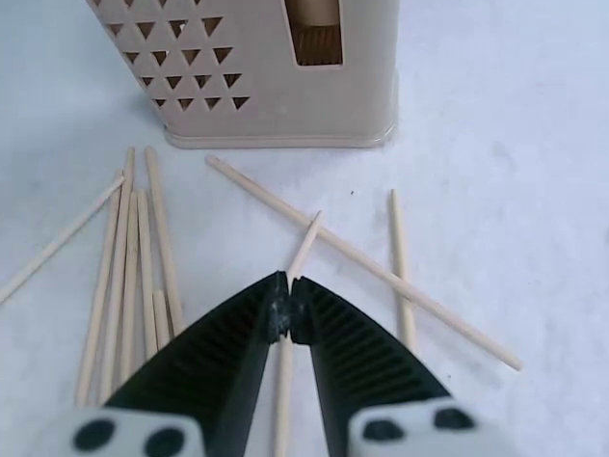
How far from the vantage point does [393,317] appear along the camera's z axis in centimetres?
20.6

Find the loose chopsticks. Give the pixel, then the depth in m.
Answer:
[131,256], 0.241 m

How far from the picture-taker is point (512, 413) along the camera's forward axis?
0.180 meters

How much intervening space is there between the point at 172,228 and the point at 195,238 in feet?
0.054

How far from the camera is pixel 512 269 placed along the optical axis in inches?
8.21

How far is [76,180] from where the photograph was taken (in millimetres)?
281

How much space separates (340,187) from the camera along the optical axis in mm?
246

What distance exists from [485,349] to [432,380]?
11.7 cm

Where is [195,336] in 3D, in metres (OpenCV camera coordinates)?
(-0.026, 0.025, 0.104)

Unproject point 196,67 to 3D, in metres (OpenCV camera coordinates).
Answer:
(-0.054, -0.081, 0.218)

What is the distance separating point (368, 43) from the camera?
19.5 centimetres

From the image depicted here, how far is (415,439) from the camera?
0.241 feet

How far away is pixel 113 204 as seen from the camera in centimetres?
26.4

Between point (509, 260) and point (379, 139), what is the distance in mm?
96

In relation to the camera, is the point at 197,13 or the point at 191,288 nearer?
the point at 197,13

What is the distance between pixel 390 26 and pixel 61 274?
0.215 metres

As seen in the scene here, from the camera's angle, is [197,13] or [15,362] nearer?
[197,13]
